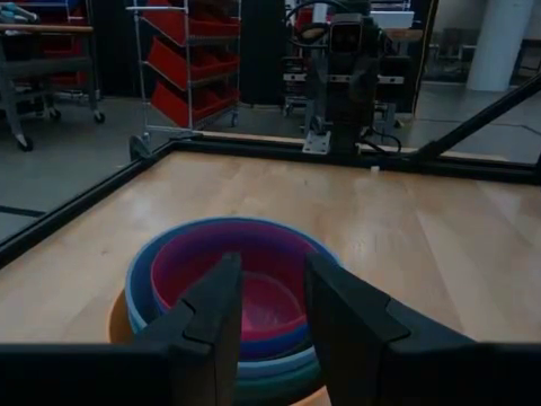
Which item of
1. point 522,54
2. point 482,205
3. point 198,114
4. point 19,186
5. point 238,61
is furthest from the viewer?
point 522,54

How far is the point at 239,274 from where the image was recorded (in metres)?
0.090

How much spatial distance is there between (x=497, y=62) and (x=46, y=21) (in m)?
5.262

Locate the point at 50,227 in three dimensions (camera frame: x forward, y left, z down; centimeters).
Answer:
(44.4, 28.2, 3.1)

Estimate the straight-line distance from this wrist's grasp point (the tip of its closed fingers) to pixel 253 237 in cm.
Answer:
19.5

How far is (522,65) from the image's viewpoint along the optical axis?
4.927 m

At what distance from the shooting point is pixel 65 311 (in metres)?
0.323

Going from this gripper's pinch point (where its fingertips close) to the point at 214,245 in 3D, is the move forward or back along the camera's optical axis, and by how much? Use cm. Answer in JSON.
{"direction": "forward", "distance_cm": 19.1}

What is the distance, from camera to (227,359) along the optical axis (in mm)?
71

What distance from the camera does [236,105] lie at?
11.907 ft

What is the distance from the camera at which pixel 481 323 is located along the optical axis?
353 millimetres

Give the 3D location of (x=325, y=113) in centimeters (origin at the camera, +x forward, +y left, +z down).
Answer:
(73.9, -10.7, -17.9)

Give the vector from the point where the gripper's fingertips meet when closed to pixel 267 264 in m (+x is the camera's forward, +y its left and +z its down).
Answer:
(0.197, 0.005, 0.032)

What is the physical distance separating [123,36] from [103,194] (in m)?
3.964

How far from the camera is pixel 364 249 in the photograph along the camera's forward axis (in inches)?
18.23

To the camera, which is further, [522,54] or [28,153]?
[522,54]

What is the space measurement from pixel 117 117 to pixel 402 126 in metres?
2.983

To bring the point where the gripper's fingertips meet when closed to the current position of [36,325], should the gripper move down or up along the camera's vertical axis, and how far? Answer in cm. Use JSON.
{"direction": "down", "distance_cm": 8.9}

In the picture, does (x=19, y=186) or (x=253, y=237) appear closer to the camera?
(x=253, y=237)

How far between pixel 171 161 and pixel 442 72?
555.3cm

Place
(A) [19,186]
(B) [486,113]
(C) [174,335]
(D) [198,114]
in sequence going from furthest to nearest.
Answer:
(D) [198,114], (A) [19,186], (B) [486,113], (C) [174,335]

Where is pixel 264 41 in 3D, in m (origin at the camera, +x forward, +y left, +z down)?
(3.546, 0.067, -1.568)

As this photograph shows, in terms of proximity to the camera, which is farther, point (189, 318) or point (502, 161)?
point (502, 161)

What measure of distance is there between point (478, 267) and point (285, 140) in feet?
1.730

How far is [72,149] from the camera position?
2.923m

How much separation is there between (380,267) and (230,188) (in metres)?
0.291

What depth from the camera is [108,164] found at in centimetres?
266.9
